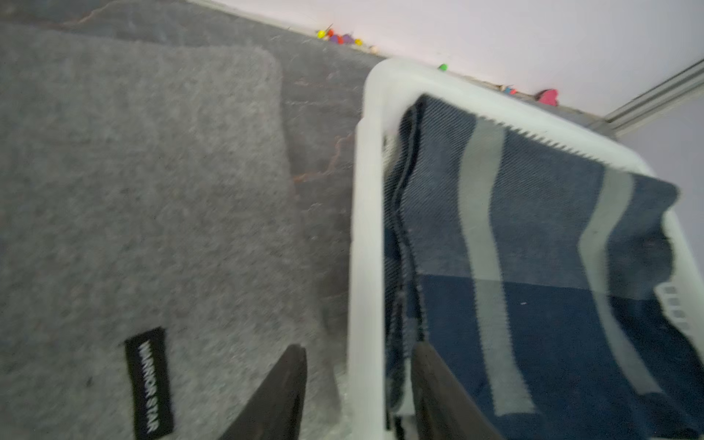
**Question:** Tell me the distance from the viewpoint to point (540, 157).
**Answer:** Approx. 22.3 cm.

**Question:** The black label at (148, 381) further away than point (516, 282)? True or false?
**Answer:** False.

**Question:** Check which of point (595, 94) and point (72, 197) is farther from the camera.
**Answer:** Point (595, 94).

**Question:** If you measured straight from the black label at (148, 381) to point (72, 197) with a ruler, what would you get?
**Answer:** Approx. 10.6 cm.

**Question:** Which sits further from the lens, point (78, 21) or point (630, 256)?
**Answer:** Point (630, 256).

